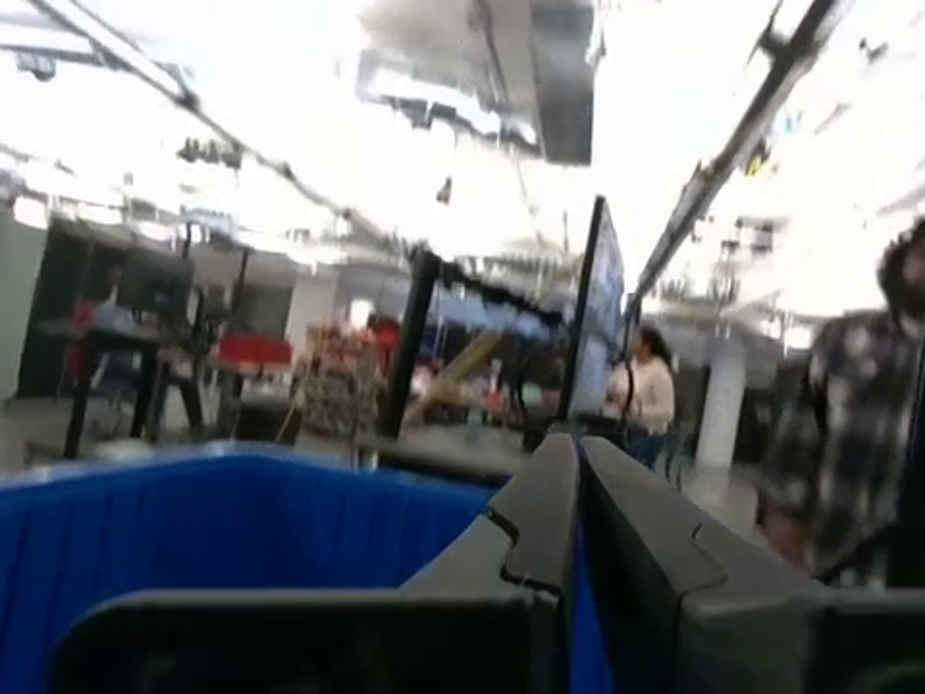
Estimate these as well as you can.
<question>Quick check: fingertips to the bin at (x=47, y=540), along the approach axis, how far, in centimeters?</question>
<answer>I'd say 21.4 centimeters.</answer>
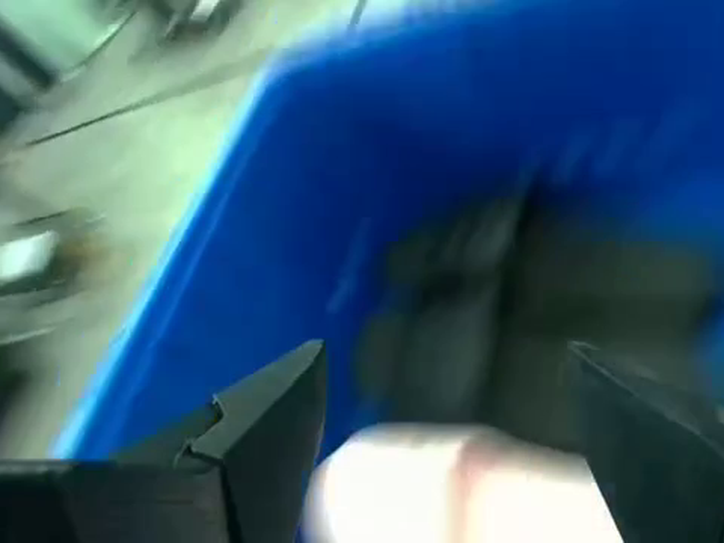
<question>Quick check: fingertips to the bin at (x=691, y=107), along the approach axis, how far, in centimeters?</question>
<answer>I'd say 26.4 centimeters.</answer>
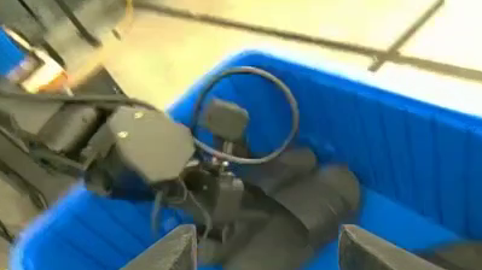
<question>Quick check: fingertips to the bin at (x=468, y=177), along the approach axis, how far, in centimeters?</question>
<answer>I'd say 26.9 centimeters.</answer>
